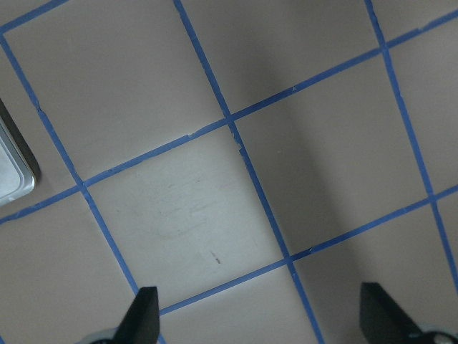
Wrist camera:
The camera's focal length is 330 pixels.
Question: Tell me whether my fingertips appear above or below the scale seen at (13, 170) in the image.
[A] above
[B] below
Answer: [B]

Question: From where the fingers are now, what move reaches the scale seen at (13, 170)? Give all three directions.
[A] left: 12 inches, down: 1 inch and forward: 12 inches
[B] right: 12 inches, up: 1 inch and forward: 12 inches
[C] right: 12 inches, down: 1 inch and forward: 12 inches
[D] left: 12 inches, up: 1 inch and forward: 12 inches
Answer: [D]

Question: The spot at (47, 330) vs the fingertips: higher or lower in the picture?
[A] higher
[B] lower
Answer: [B]

